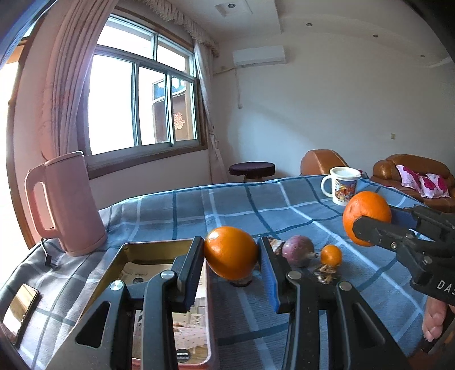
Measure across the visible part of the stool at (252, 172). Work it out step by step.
True size ~ 60.3 cm
Edge pixels: (229, 172), (275, 172)
Size in the image = 275 - 229 = 46 px
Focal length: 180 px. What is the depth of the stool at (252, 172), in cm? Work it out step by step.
Depth = focal length * true size / size in the image = 180 * 60.3 / 46 = 236.0 cm
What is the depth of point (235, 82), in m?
2.329
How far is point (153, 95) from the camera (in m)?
1.517
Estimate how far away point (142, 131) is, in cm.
145.9
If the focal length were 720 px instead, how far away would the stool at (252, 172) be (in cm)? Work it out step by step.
Depth = focal length * true size / size in the image = 720 * 60.3 / 46 = 943.8 cm
